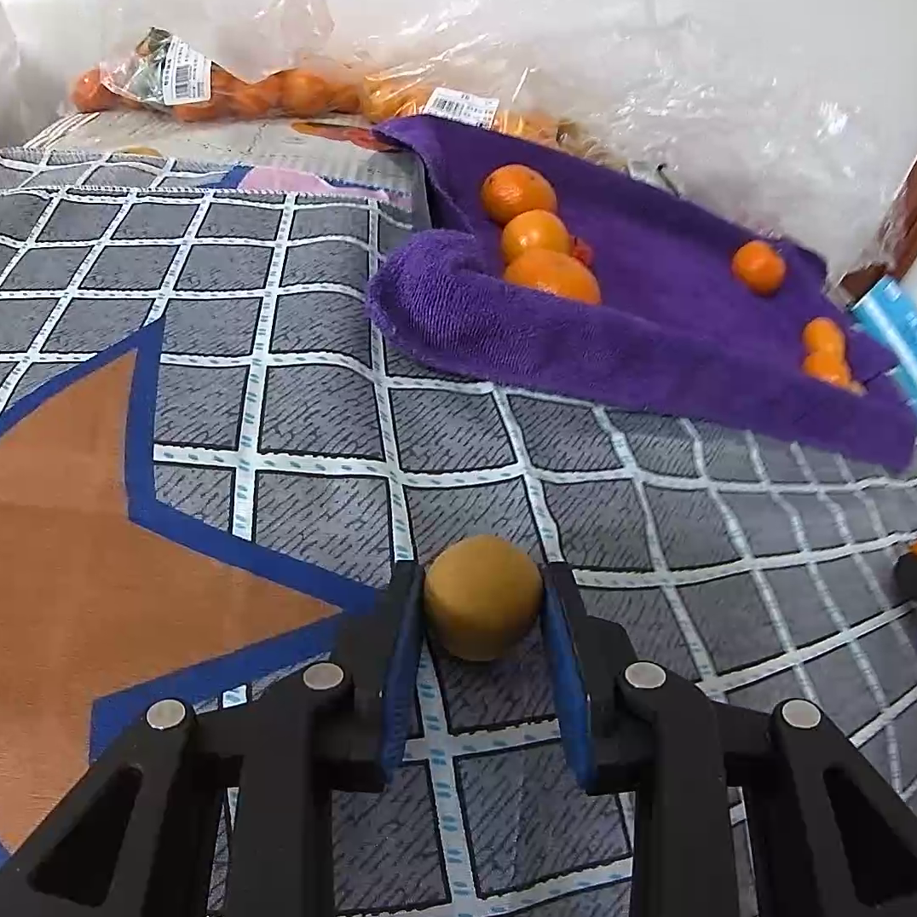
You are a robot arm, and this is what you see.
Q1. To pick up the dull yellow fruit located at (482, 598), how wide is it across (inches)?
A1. 1.1in or so.

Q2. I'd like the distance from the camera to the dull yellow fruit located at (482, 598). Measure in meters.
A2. About 0.105m.

